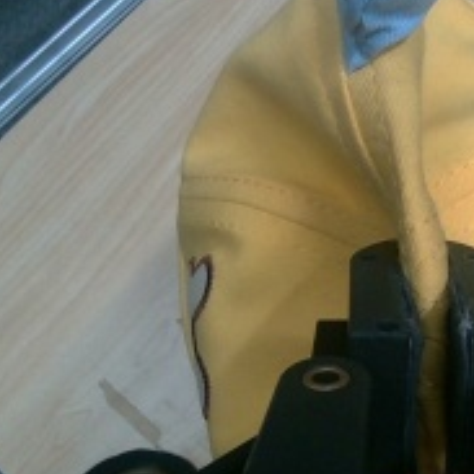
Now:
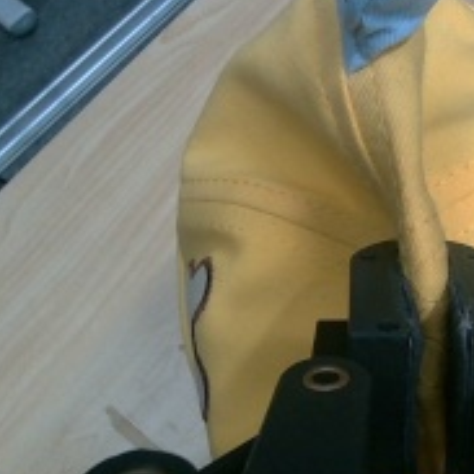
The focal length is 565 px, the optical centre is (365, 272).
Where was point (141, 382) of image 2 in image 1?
[137, 355]
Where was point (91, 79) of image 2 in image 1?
[92, 35]
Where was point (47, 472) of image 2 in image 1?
[39, 447]
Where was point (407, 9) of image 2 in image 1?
moved
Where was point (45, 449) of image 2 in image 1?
[36, 422]
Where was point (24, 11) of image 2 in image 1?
out of view
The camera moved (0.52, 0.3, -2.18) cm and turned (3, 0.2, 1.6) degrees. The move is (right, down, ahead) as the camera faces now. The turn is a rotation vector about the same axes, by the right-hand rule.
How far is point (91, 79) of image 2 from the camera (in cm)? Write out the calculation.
Match in image 1: (92, 35)
Lens distortion: small
With the camera's turn undone = (92, 35) rotated by (-3, -0.2, -1.6) degrees = (89, 76)
Shift in y = 76 - 79 = -3 px, too small to triangulate
Estimated depth: about 119.1 cm
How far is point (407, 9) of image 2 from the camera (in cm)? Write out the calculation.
Match in image 1: it moved, so can't triangulate
Estimated depth: about 10.3 cm
